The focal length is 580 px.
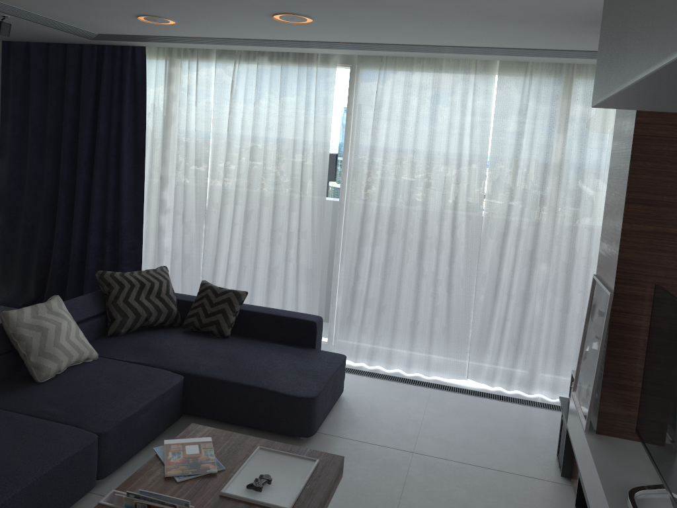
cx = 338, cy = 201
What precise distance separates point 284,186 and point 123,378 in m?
2.14

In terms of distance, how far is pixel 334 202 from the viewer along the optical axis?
5.04 meters

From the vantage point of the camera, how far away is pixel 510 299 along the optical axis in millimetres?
4545

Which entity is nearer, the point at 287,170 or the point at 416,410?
the point at 416,410

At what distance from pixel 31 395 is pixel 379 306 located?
259cm

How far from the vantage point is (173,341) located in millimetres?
4118

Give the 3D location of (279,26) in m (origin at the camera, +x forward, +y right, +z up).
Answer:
(3.84, -0.38, 1.15)

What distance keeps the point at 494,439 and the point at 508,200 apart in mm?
1717

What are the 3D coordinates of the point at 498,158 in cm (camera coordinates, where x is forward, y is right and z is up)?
(451, 123, 34)

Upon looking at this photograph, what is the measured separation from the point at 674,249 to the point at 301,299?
3.06 metres

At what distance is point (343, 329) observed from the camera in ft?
16.2

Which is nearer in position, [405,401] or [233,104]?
[405,401]

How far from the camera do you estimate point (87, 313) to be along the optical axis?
410cm

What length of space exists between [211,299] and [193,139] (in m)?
1.57

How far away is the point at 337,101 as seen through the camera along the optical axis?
4.97 m

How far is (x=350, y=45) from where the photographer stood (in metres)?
4.27

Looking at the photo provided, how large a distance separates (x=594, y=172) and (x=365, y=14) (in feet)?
7.27

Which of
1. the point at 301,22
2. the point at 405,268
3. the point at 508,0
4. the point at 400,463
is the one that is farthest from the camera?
the point at 405,268

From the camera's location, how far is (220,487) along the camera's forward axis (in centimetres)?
243

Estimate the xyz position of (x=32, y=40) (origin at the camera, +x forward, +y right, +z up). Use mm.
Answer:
(5399, -2833, 1490)

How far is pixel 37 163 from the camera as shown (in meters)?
5.58

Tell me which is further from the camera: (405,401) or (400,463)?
(405,401)

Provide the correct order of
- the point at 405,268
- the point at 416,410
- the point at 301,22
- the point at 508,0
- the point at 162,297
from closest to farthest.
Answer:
the point at 508,0 < the point at 301,22 < the point at 416,410 < the point at 162,297 < the point at 405,268
